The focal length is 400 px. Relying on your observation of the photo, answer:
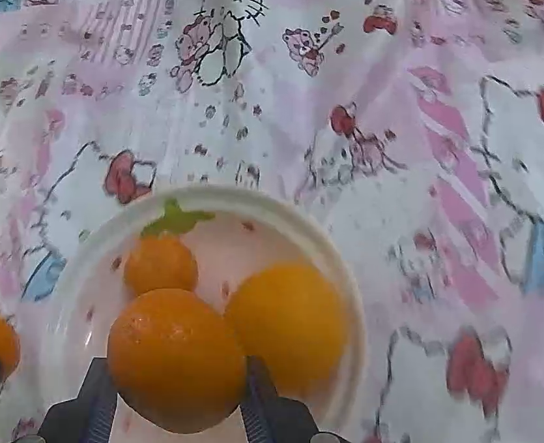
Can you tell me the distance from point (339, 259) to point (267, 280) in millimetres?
44

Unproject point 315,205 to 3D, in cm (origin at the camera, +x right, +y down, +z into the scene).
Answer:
(2.6, -1.0, 23.8)

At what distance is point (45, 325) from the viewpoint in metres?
0.24

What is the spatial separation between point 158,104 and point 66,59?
13.3 centimetres

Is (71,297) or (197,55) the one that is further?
(197,55)

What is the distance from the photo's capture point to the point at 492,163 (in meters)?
0.21

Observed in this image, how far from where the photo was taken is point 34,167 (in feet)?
0.95

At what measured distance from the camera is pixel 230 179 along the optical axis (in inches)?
10.14

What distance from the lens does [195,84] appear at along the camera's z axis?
0.966 ft

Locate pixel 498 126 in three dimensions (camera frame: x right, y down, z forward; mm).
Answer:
(140, -59, 212)

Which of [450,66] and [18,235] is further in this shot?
[18,235]

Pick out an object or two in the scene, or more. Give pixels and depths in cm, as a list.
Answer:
- plate [88,303]: 24.1 cm

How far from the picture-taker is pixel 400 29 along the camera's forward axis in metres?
0.25

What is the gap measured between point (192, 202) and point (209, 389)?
16.4 centimetres

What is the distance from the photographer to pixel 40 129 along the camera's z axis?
0.31m

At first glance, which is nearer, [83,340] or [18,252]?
[83,340]

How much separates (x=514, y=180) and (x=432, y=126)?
2.42 inches

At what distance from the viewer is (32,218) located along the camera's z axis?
0.879ft
